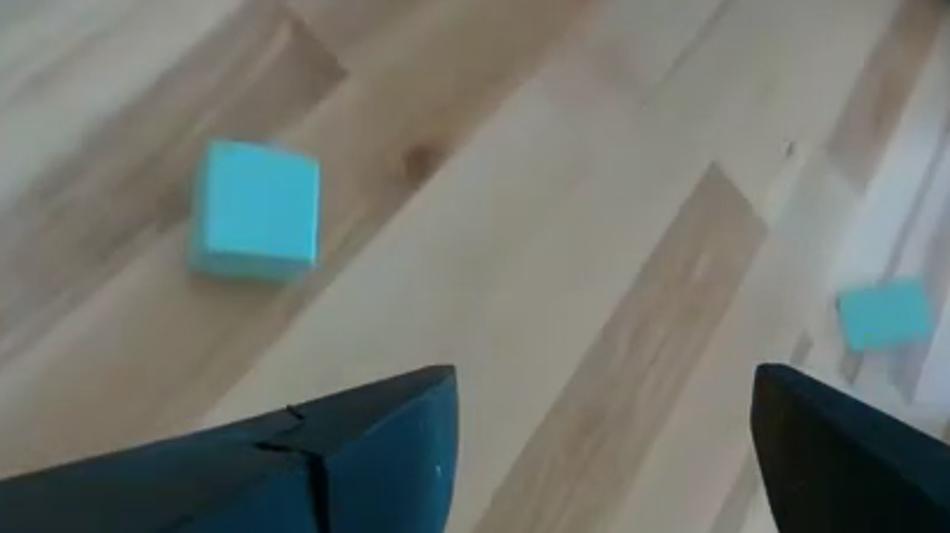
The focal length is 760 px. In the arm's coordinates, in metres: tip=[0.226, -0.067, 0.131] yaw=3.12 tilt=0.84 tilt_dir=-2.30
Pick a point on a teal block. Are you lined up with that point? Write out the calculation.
Teal block: at (257, 192)
Spot straight below the gripper: (288, 436)
Gap right in the image ≈ -0.023 m
Gap up in the image ≈ 0.063 m
Image right, in the arm's axes = (cos(yaw), sin(yaw)) = (cos(3.12), sin(3.12)) = (-1.000, 0.022)
Image up, in the arm's axes = (-sin(yaw), cos(yaw)) = (-0.022, -1.000)
Move = gap right × image right + gap up × image up = -0.023 × (-1.000, 0.022) + 0.063 × (-0.022, -1.000) = (0.022, -0.064) m
New position = tip + move = (0.226, -0.067) + (0.022, -0.064) = (0.248, -0.131) m
Distance to move = √(0.022² + (-0.064)²) = 0.068 m
Lined up (within 0.02 m)? 0.068 ≥ 0.02, so no
